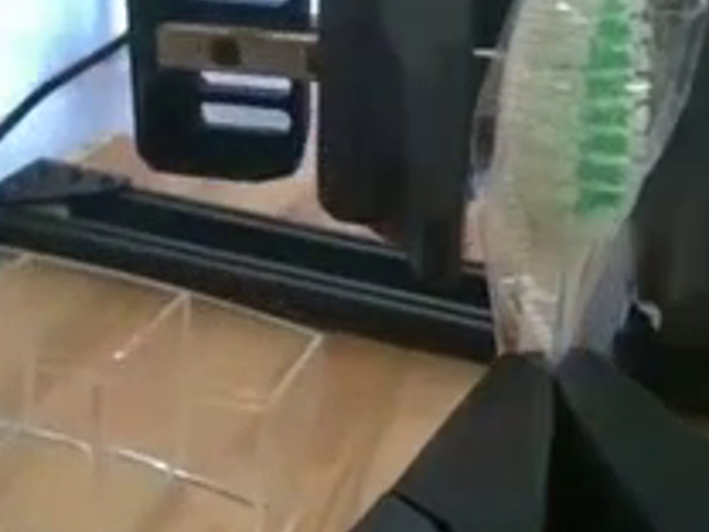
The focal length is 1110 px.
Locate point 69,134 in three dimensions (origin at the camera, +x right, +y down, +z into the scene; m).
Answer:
(-0.740, -0.350, 2.963)

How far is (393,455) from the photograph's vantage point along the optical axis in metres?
0.477

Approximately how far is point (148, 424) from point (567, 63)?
0.396 meters

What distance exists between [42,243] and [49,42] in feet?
10.403

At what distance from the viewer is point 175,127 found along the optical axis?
24.6cm

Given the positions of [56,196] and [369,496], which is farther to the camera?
[56,196]

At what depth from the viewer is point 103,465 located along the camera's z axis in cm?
45.4

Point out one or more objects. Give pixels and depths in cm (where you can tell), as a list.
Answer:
- green toothbrush (574, 76): 11.2 cm
- clear holder (66, 414)

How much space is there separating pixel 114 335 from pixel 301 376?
0.307ft

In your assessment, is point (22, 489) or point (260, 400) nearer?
point (22, 489)

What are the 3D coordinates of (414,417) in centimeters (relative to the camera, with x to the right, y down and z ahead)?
(2.8, 6.7, 50.1)

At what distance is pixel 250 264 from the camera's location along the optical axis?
1.950 feet

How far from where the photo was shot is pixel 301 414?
49.6cm

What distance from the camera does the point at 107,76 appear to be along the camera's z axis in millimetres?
3371

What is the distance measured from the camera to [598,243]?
0.111m

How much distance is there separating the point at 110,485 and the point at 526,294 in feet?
1.189

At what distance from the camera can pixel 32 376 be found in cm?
49.8
